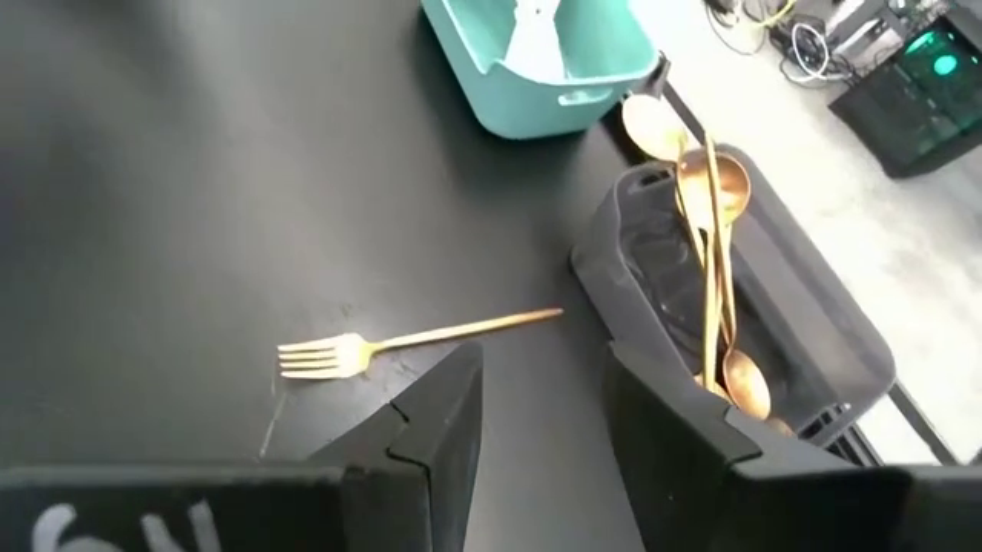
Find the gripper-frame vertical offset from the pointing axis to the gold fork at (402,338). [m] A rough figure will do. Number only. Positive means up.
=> -0.09
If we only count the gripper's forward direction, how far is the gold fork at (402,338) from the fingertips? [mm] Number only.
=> 178
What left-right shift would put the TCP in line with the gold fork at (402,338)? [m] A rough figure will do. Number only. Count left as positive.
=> 0.07
